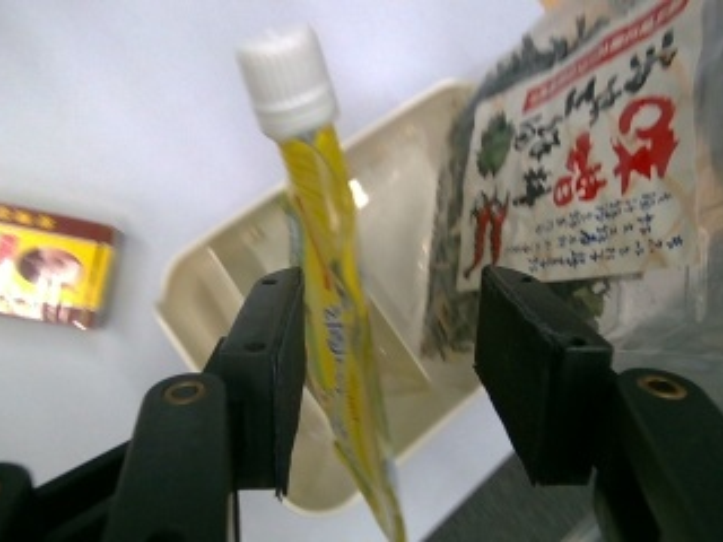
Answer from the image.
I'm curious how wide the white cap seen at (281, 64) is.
2.0 cm.
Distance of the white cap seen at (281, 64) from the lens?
11.2 cm.
